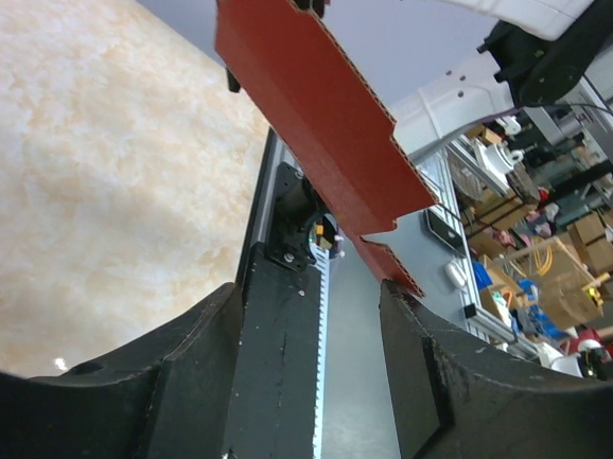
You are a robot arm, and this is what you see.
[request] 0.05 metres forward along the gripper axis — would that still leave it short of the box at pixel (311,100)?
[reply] No
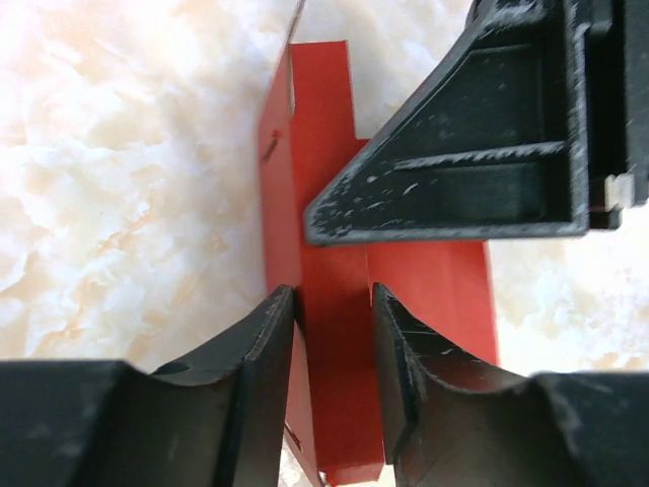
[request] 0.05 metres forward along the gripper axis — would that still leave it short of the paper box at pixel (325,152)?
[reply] No
